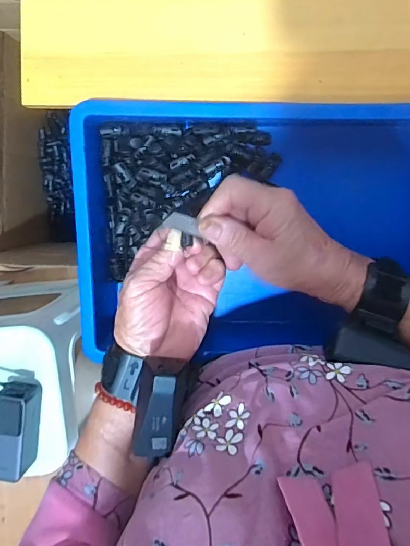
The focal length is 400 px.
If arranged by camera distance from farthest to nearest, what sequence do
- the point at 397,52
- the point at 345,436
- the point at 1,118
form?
the point at 1,118, the point at 397,52, the point at 345,436

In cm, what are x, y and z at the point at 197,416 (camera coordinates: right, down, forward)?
(-0.5, 10.5, 32.0)

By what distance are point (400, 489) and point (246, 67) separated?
1.053 ft

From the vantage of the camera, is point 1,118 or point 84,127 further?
point 1,118

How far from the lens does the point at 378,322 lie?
320mm

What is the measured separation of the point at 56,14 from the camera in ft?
1.093

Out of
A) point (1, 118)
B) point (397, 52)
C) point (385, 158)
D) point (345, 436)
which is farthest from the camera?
point (1, 118)

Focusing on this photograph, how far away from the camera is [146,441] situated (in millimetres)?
312

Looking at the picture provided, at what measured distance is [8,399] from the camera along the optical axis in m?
0.642

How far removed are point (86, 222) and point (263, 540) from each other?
27.1cm

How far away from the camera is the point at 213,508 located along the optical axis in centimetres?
25.2

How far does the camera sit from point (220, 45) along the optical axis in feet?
1.076

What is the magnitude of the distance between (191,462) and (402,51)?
366mm

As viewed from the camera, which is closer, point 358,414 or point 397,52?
point 358,414

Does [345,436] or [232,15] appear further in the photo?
[232,15]

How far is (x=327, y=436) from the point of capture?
0.903ft

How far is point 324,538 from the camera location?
0.224 m

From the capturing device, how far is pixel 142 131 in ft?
1.240

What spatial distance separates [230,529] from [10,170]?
66.2cm

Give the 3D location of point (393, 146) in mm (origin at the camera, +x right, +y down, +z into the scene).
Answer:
(194, -132, 387)

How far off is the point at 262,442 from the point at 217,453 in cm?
3.2

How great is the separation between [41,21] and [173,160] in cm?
16.7

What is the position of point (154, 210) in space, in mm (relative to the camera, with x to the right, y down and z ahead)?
(-50, -66, 401)
